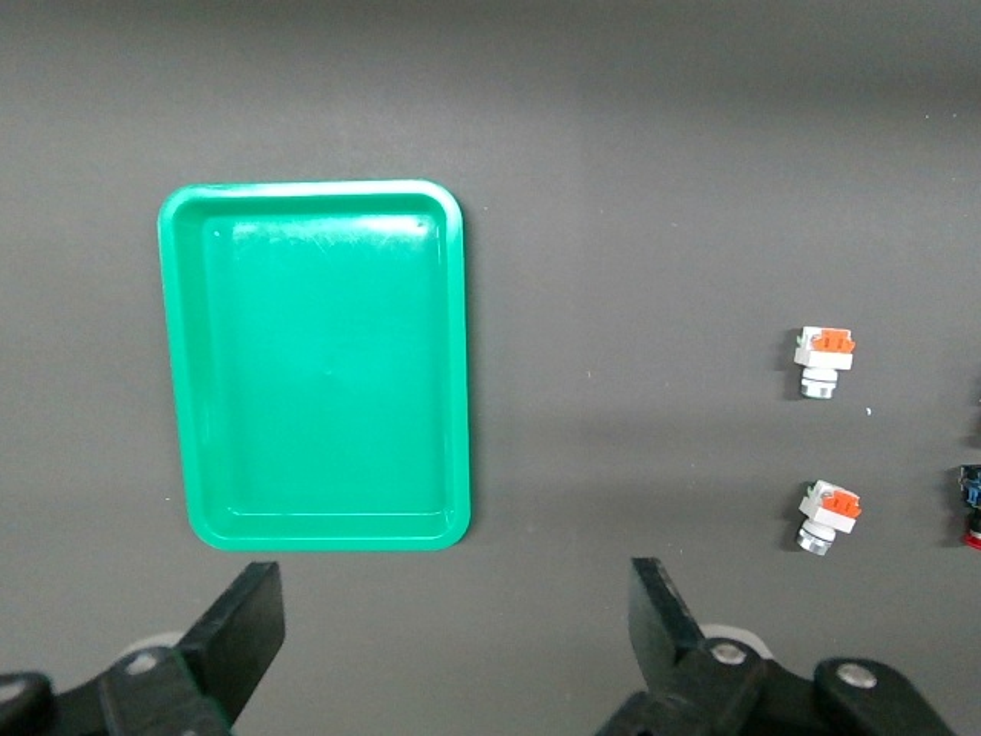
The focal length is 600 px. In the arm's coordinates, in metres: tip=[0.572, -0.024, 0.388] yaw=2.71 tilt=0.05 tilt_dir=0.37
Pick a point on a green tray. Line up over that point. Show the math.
Green tray: pixel (314, 295)
Spot straight below the gripper: (499, 388)
Offset right in the picture ~ -0.167 m
Offset up in the picture ~ 0.089 m
Picture right, in the arm's axes = (cos(yaw), sin(yaw)) = (cos(2.71), sin(2.71)) = (-0.908, 0.418)
Picture up, in the arm's axes = (-sin(yaw), cos(yaw)) = (-0.418, -0.908)
Move = offset right * picture right + offset up * picture up = -0.167 * (-0.908, 0.418) + 0.089 * (-0.418, -0.908) = (0.114, -0.151) m
Goal = tip + move = (0.572, -0.024) + (0.114, -0.151) = (0.686, -0.175) m
Distance to move = sqrt(0.114**2 + (-0.151)**2) = 0.189 m
Lined up to begin with (within 0.02 m)? 0.189 >= 0.02, so no
